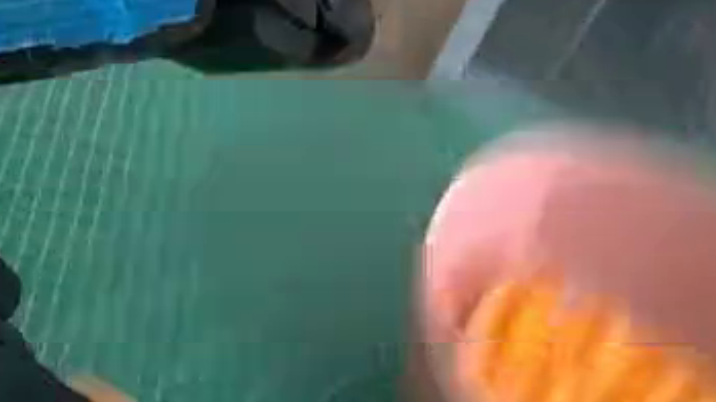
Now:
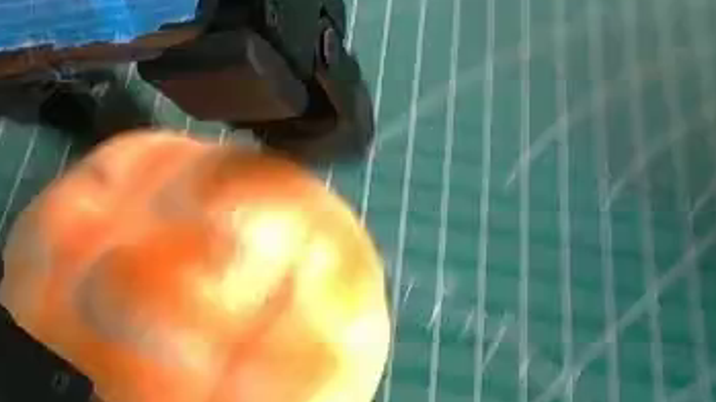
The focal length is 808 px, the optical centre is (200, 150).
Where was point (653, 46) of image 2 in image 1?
[277, 364]
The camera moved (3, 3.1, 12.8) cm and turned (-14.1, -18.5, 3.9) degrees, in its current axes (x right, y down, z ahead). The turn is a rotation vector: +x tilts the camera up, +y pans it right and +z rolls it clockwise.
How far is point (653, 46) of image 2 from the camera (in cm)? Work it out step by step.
Same point in image 1: (277, 364)
Lens distortion: small
Corrected for the turn = (277, 364) rotated by (14.1, 18.5, -3.9) degrees = (561, 153)
Parallax in y = 153 - 46 = 107 px
Pixels from centre = 153 - 150 = 3 px
Depth = (focal length * move down - pixels from centre * move ahead) / parallax = (808 * 3.1 - 3 * 12.8) / 107 = (2504.8 - 38.4) / 107 = 2466.4 / 107 = 23.1 cm
